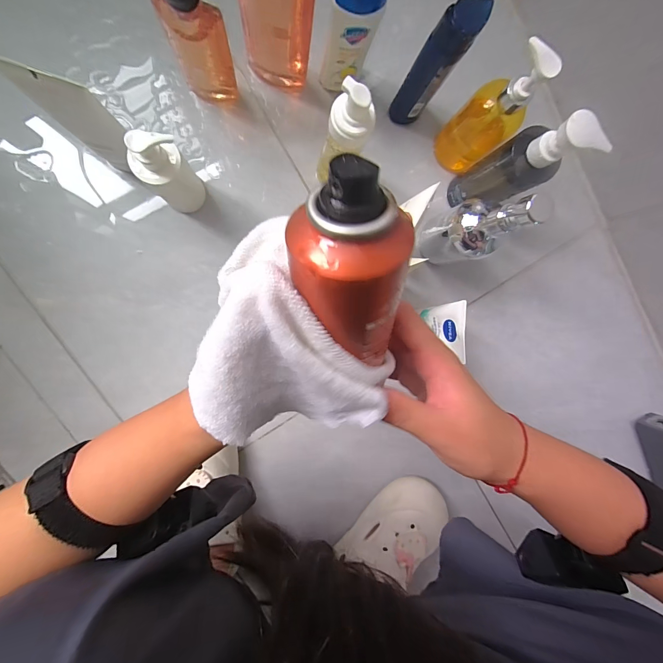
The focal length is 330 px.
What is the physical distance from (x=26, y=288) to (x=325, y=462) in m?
0.483

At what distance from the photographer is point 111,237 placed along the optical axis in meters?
0.458

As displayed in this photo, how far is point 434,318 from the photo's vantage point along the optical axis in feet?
1.441

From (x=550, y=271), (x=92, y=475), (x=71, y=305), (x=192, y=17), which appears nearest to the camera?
(x=92, y=475)

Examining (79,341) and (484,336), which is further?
(484,336)

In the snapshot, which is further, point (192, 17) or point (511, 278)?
point (511, 278)

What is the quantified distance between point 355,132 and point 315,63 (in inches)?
8.11

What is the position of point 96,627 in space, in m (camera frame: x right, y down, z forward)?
(-0.080, 0.101, 0.113)

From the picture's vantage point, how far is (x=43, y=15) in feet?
1.331

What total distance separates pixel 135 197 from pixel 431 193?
1.325ft

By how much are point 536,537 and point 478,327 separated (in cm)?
34.5

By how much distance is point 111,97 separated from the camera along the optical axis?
16.62 inches

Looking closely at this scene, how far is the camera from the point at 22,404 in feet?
1.480

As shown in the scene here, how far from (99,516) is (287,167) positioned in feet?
1.471

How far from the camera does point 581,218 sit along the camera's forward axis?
54.4 centimetres

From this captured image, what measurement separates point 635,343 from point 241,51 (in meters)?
0.760

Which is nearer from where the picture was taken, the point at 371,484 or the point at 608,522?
the point at 608,522

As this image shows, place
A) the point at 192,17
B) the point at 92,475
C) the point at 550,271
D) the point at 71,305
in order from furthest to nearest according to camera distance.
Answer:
1. the point at 550,271
2. the point at 71,305
3. the point at 192,17
4. the point at 92,475

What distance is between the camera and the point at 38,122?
0.430 meters

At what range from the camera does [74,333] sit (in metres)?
0.453

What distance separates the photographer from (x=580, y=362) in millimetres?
565

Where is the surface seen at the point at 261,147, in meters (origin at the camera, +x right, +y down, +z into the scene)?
(-0.099, -0.259, 0.468)

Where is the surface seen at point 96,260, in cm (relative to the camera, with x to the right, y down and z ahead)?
(-32.3, -9.8, 45.6)
